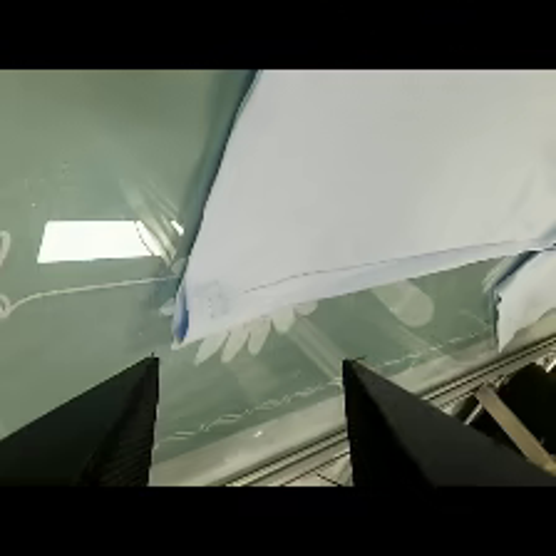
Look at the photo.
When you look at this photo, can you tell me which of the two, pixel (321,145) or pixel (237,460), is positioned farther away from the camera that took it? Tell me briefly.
Looking at pixel (321,145) and pixel (237,460), the one further back is pixel (237,460).
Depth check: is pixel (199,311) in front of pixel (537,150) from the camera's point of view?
Yes.
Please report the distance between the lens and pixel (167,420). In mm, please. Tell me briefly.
Relative to the camera, pixel (167,420) sits at a depth of 322mm.
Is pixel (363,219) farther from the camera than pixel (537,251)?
No.
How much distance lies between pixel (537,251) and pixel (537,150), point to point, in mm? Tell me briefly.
The Euclidean distance from pixel (537,251) to pixel (537,150) measures 159mm.
